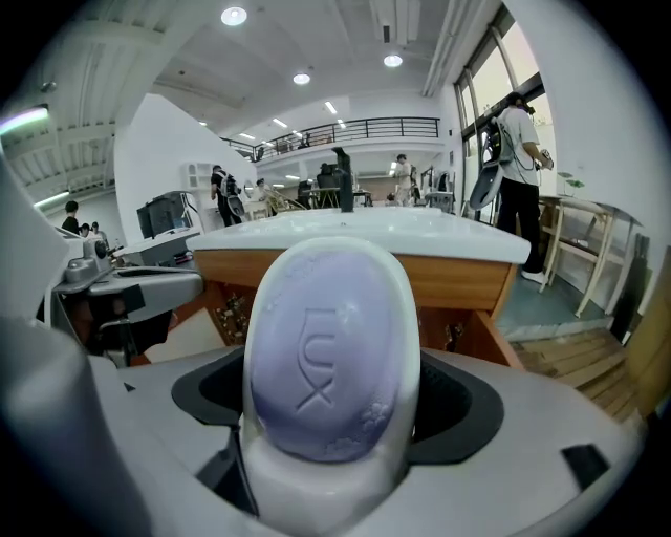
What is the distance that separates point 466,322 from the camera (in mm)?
216

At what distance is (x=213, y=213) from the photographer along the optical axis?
10.126 ft

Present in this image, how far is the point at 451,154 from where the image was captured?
3.455 metres

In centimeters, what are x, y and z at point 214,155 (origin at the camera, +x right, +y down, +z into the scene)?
(-301.5, -292.7, 294.0)

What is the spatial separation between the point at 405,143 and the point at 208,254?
6.485 metres

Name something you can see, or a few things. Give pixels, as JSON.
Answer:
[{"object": "lilac oval bar", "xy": [327, 362]}]

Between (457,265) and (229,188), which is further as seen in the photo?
(229,188)

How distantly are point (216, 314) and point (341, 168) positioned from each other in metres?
0.532

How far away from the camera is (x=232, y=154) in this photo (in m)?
3.514

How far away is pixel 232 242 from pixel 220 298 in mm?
205

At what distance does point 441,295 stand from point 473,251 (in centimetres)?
6.4

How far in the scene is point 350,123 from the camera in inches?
177.75

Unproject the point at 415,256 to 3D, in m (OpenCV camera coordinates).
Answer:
(0.091, -0.016, 0.162)

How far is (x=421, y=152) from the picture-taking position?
170.73 inches

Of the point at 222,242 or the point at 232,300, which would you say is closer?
the point at 222,242

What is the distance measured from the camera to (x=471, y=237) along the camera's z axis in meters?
0.136

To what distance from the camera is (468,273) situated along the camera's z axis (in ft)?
0.496

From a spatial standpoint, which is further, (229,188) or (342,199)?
(229,188)
